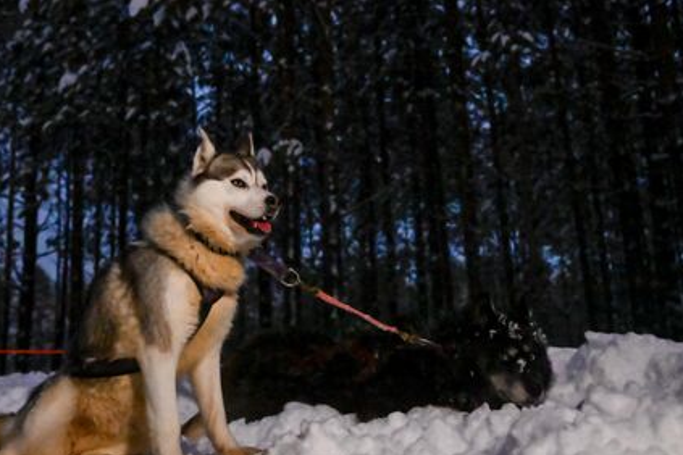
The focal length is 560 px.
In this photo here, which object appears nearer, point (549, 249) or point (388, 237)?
point (388, 237)

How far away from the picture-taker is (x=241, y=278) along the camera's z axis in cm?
393

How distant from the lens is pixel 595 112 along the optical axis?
1518 cm

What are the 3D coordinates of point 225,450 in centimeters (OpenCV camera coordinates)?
(-76, 148, 395)

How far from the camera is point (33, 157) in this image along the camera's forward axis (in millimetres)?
15553

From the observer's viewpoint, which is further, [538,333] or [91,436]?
[538,333]

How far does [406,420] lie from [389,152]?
1790 cm

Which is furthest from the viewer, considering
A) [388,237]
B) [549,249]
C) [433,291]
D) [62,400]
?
[549,249]

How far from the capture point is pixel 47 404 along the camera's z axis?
3.67 m

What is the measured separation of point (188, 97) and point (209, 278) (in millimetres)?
12960

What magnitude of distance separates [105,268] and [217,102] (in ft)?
47.5

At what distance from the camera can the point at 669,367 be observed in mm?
4128

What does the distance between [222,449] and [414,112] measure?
47.0ft

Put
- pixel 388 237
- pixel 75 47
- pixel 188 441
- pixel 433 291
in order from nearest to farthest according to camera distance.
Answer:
pixel 188 441 < pixel 75 47 < pixel 433 291 < pixel 388 237

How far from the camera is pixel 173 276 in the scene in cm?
364

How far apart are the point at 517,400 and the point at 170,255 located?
282 centimetres

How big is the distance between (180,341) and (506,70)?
1051 cm

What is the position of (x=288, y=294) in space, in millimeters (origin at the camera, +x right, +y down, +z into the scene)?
(-1985, 2539, 22127)

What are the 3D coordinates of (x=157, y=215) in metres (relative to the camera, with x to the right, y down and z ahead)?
(-1.25, -0.09, 4.01)

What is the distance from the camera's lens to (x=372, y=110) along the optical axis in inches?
807

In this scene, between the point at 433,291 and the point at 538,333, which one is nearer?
the point at 538,333

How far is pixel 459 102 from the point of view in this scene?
42.6 feet

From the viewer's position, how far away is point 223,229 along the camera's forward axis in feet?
12.8
